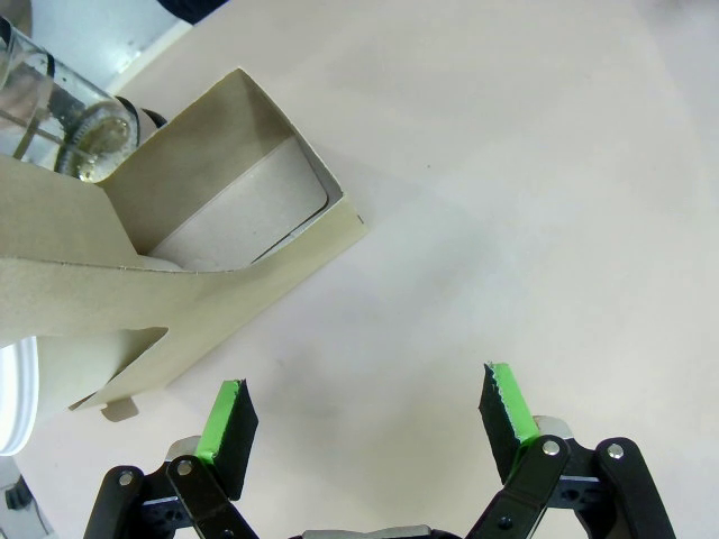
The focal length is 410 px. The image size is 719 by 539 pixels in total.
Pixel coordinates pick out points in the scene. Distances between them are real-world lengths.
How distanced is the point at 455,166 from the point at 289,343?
0.152m

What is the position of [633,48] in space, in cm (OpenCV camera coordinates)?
(21.3, -17.6, 22.9)

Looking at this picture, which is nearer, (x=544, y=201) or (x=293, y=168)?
(x=544, y=201)

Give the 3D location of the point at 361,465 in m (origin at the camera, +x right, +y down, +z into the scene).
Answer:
(0.001, 0.119, 0.237)

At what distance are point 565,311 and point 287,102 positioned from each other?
23.2cm

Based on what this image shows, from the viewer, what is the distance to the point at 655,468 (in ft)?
0.664

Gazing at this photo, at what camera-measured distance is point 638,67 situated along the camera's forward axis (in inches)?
8.97

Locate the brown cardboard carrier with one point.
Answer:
(67, 292)

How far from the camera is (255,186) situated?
0.265 meters

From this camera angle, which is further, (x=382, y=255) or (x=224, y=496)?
(x=382, y=255)

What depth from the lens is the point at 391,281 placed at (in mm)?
245

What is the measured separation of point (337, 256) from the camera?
0.252m

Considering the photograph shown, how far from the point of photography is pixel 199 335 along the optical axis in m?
0.218

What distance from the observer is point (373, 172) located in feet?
0.830

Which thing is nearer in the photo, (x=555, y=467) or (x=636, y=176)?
(x=555, y=467)

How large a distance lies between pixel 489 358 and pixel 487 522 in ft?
0.569

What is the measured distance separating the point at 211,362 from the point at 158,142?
146 millimetres

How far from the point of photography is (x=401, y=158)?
25.1cm
